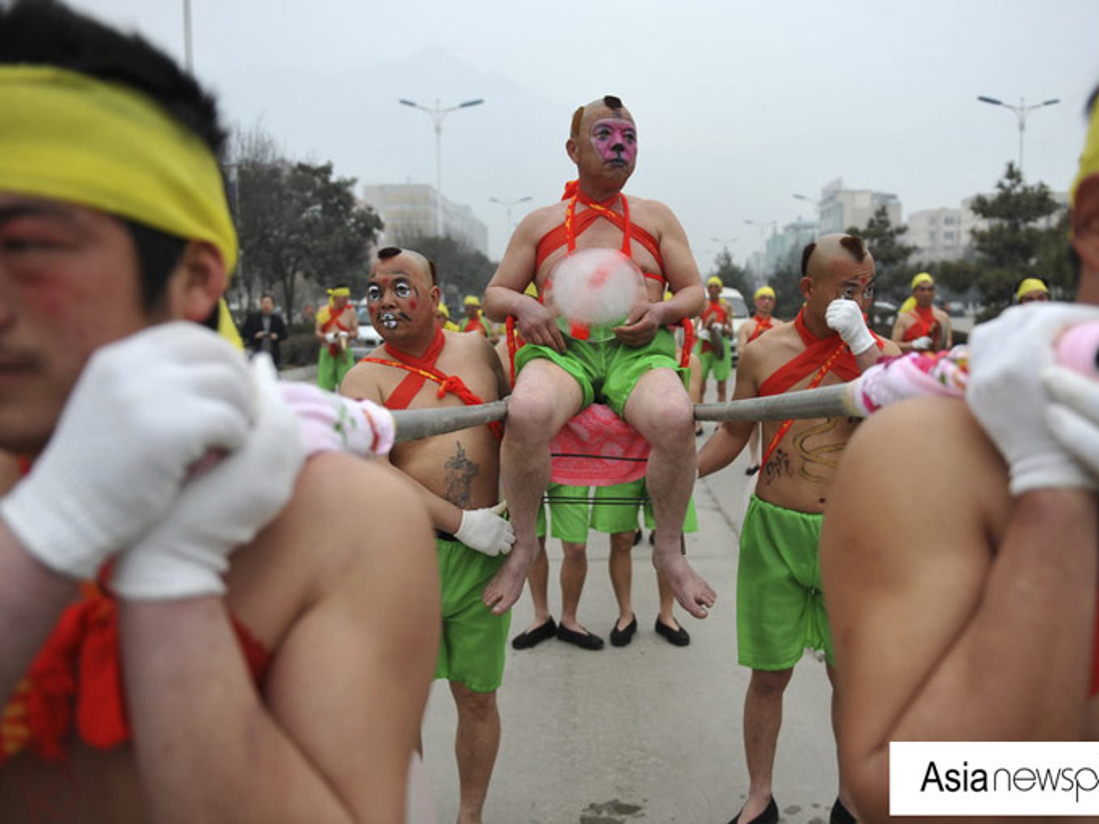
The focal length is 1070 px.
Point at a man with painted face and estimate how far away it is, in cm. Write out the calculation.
Position in the image: (602, 363)
Edge pixels: (597, 102), (694, 615)
Apparent size = √((694 − 597)² + (615 − 102)²) = 522 px
True size ≈ 125.0 cm
Depth = focal length × true size / apparent size = 1070 × 125.0 / 522 = 256.2 cm
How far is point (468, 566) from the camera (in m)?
2.546
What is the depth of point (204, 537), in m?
0.944
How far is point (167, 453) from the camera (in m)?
0.902
